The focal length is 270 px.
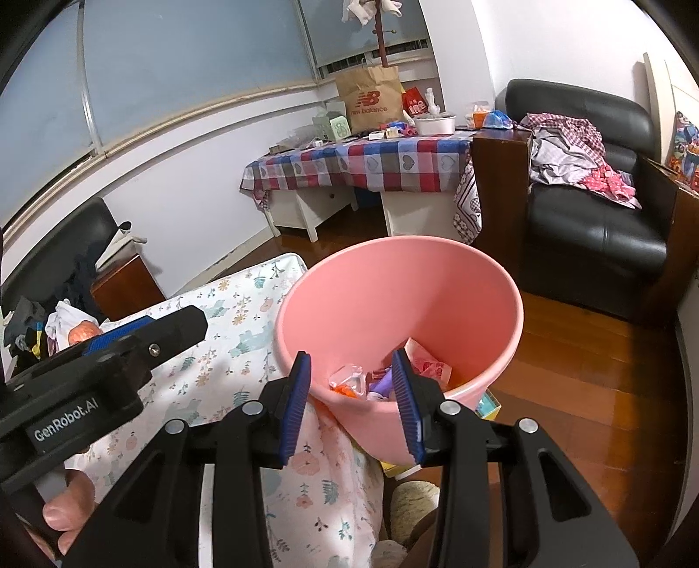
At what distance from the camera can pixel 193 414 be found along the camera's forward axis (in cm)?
22.2

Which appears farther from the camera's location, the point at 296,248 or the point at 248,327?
the point at 296,248

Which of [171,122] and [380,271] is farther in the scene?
[171,122]

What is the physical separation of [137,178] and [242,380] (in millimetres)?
1382

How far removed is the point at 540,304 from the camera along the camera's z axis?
77.9 centimetres

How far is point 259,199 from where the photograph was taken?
5.078 feet

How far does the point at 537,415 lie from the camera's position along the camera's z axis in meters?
0.512

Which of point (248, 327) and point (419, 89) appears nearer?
point (248, 327)

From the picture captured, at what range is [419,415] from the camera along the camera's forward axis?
0.077 m

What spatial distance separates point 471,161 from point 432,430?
85.9 cm

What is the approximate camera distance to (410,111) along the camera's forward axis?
50.16 inches

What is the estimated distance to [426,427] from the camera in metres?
0.072

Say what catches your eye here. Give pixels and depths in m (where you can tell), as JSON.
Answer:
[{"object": "floral-cloth table", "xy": [227, 350], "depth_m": 0.288}, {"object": "pink bin", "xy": [437, 280], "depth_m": 0.324}, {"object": "reddish fruit", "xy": [83, 334]}, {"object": "small box", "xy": [489, 404], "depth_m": 0.348}]

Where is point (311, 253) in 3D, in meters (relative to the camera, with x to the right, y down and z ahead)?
(-0.213, -0.188, 1.454)

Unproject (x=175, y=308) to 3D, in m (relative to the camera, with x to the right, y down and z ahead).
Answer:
(-0.288, 0.034, 0.375)

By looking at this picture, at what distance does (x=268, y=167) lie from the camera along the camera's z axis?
1.328m

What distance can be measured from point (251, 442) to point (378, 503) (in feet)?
1.206

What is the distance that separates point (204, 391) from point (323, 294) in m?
0.175
